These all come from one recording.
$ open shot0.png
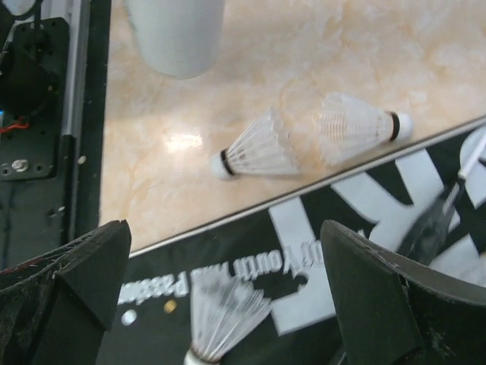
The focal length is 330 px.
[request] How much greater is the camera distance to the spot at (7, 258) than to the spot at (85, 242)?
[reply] 8.4 in
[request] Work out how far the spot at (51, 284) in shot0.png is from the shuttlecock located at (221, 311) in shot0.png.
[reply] 6.4 in
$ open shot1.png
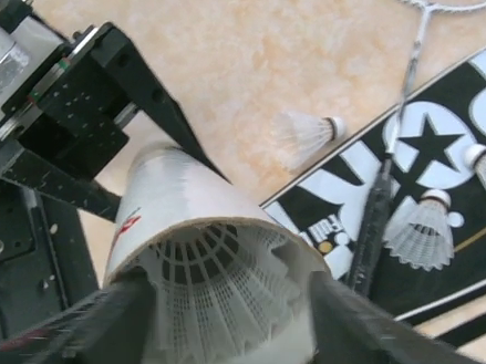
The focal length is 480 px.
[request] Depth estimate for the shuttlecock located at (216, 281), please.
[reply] 7.4 in
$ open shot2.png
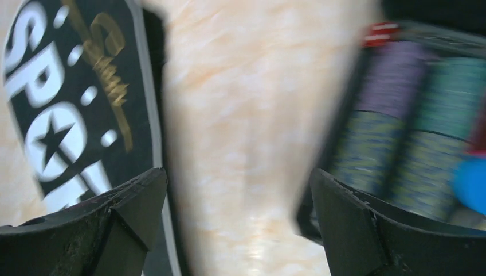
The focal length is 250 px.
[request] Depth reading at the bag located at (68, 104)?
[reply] 13.5 in
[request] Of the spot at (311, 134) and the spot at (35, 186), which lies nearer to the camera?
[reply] The spot at (311, 134)
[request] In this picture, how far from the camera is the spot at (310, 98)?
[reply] 11.6 in
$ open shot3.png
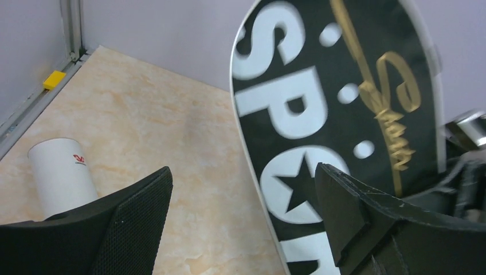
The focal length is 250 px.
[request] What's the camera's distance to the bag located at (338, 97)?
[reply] 11.4 in
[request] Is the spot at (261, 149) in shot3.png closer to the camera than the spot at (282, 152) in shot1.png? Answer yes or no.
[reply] Yes
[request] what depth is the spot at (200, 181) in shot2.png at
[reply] 12.2 in
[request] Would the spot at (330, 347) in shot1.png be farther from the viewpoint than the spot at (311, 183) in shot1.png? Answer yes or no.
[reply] No
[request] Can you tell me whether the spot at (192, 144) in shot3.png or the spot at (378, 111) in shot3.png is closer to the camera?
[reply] The spot at (378, 111) in shot3.png
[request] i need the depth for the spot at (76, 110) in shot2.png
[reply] 13.3 in
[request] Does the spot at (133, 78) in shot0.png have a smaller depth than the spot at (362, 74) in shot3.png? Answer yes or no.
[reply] No
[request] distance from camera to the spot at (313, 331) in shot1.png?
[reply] 5.6 in
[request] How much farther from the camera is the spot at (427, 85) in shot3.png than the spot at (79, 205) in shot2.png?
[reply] 6.8 in
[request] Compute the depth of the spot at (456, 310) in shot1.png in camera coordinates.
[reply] 18.3 in
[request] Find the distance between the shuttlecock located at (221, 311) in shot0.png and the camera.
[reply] 9.0 in
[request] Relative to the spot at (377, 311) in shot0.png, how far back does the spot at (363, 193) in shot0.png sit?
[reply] 7.6 in
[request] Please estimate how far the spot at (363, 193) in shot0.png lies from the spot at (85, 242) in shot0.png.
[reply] 9.3 in
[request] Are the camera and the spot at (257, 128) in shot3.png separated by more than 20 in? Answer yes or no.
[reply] No
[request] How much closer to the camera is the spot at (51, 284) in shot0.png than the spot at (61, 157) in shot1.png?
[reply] 8.1 in
